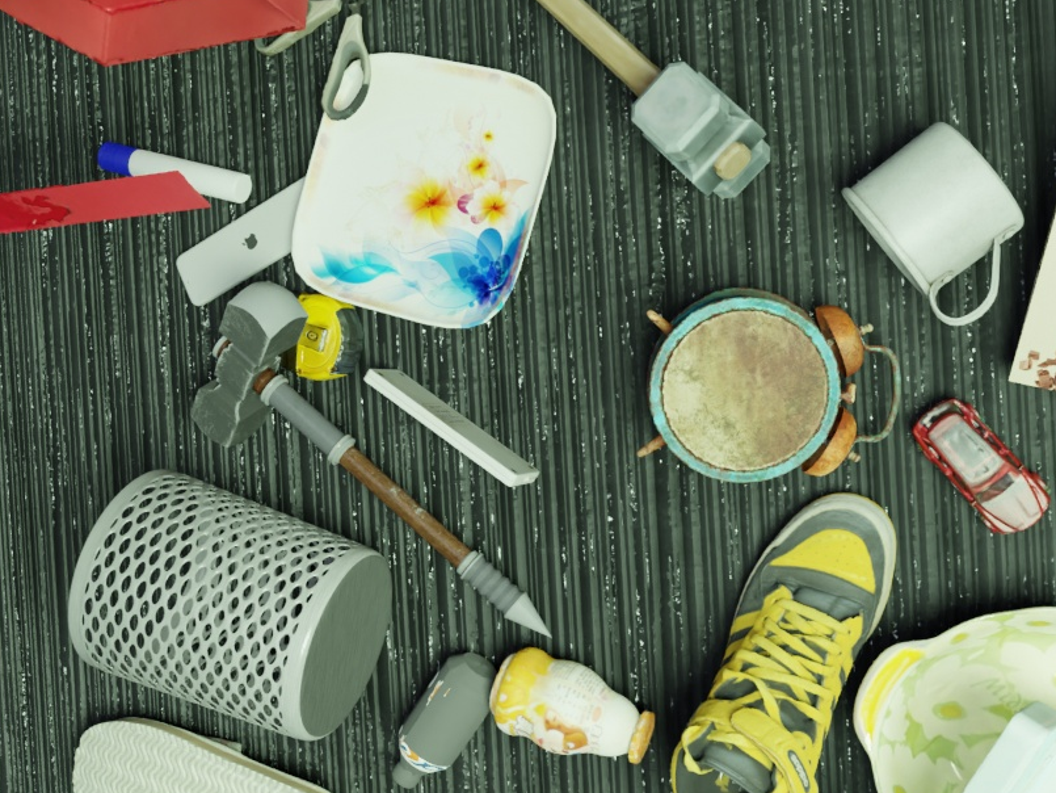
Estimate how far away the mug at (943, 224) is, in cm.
70.9
